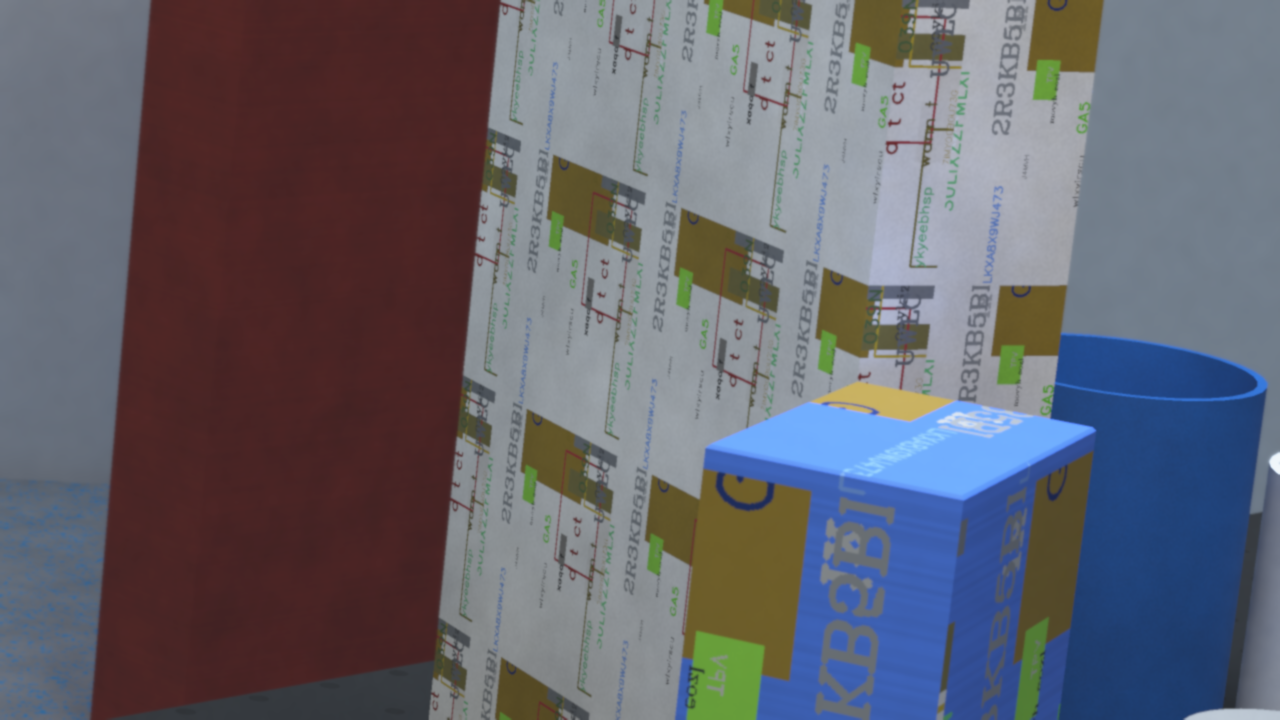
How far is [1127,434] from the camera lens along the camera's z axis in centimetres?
133.2

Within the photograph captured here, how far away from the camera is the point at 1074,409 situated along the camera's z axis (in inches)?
52.52

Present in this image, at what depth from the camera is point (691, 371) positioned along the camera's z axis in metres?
1.135

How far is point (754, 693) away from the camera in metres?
0.979

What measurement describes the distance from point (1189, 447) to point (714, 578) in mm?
388

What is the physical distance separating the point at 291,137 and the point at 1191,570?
7.418 ft

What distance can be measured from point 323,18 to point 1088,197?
52.86 inches

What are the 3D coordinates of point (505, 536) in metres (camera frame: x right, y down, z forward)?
(-0.037, 0.049, 1.224)

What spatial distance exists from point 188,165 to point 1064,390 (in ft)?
7.450

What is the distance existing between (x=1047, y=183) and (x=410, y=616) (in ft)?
8.936

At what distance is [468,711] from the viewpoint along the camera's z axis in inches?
49.01

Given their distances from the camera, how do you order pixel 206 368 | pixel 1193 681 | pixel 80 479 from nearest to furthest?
pixel 1193 681 < pixel 206 368 < pixel 80 479

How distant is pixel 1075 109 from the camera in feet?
3.538

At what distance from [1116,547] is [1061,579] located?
311 mm

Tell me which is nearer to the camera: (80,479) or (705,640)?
(705,640)

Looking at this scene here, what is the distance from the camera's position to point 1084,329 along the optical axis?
4.707 metres

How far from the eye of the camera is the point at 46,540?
4304 millimetres

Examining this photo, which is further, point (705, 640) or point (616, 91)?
point (616, 91)

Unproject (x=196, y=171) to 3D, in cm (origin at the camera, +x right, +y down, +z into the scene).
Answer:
(-35.3, -15.0, 354.0)

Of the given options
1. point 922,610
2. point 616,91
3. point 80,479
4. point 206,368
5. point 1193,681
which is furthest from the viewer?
point 80,479

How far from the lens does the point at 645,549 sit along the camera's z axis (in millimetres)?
1156

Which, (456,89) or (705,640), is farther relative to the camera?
(456,89)

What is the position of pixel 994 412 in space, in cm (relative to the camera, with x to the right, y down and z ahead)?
(8.3, 1.2, 103.9)
